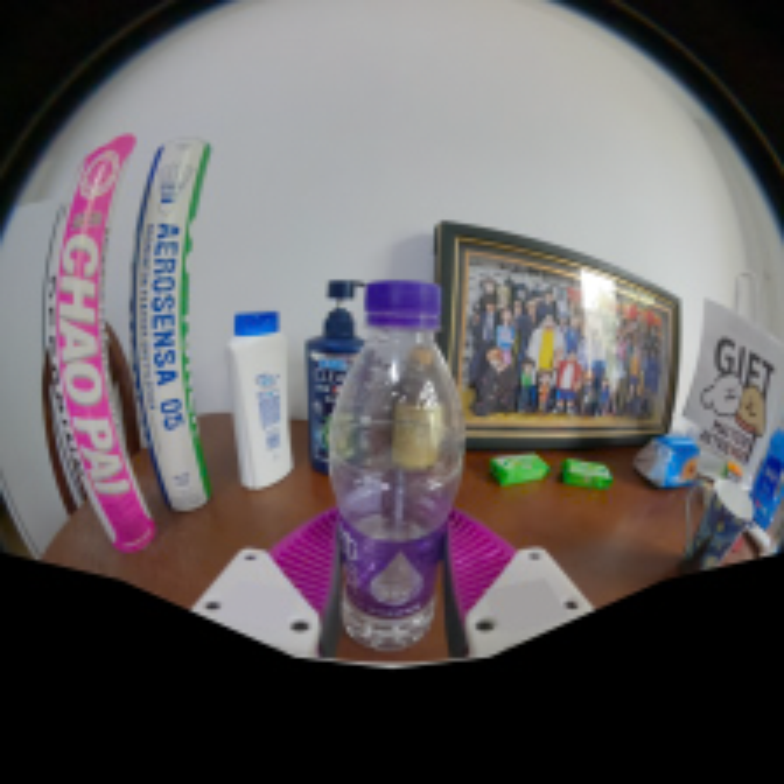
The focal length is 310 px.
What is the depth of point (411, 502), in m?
0.10
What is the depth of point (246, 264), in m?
0.44
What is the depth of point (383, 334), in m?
0.10
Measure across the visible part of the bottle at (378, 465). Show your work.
Actual size ~ 4.7 cm
Opposite edges: (330, 465), (460, 465)
Size in the image = 460 - 330 = 130 px
